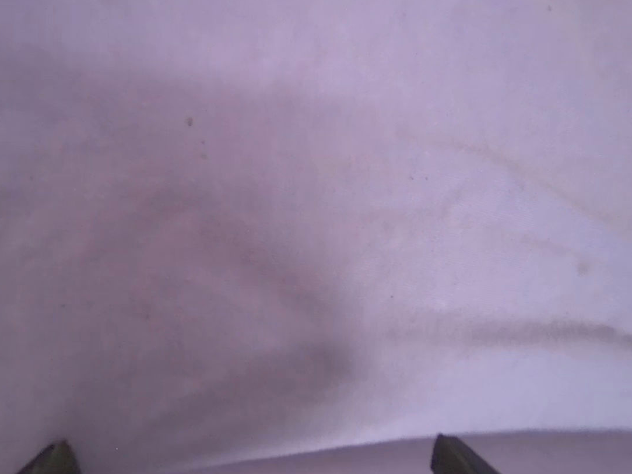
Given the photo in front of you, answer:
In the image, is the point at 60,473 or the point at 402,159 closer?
the point at 60,473

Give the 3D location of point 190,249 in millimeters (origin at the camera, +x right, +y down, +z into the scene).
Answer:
(-34, 3, 102)

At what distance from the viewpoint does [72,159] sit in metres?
0.09

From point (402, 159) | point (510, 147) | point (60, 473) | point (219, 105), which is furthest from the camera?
point (510, 147)

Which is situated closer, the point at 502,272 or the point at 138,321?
the point at 138,321

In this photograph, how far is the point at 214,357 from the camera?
0.10 metres

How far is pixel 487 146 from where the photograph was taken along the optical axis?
0.15 metres

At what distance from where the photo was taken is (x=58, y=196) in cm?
8.7

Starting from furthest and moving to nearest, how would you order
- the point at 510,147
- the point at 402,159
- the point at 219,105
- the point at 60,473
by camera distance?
1. the point at 510,147
2. the point at 402,159
3. the point at 219,105
4. the point at 60,473

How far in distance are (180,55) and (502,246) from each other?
0.12 m

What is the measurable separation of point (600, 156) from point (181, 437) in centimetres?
18.3

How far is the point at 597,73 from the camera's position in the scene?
0.18 m

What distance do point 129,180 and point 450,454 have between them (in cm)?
9.6

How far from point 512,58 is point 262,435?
15.0 cm

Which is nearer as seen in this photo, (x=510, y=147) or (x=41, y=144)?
(x=41, y=144)

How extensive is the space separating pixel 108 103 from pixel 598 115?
0.18 m

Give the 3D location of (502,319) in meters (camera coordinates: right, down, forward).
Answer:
(0.062, 0.027, 0.148)

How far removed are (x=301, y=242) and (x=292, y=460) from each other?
0.06m

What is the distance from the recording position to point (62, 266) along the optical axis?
8.7 centimetres

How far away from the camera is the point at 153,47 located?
9.9cm

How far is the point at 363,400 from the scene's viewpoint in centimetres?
12.4

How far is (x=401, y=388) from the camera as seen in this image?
0.13 metres

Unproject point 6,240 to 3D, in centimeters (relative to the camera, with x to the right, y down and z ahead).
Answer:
(-7.3, 0.1, 8.2)
